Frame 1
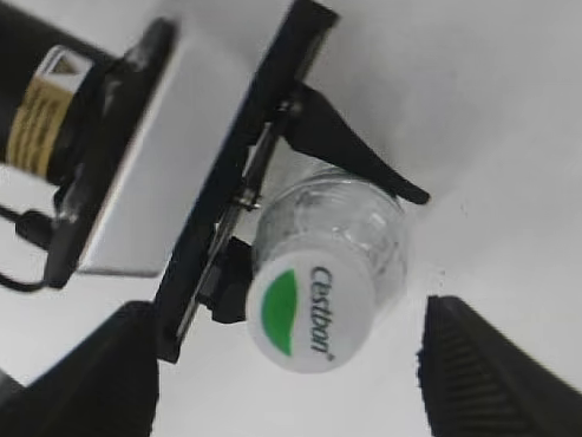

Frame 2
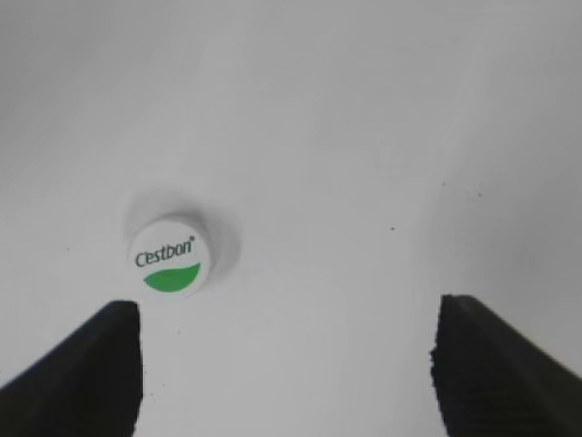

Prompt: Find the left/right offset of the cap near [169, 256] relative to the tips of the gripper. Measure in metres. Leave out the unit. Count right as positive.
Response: -0.045

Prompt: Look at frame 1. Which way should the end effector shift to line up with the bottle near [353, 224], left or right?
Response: right

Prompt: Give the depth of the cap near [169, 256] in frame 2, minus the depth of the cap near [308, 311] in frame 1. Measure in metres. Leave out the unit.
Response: 0.081

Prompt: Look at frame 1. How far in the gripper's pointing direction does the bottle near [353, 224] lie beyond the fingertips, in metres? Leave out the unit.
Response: 0.076

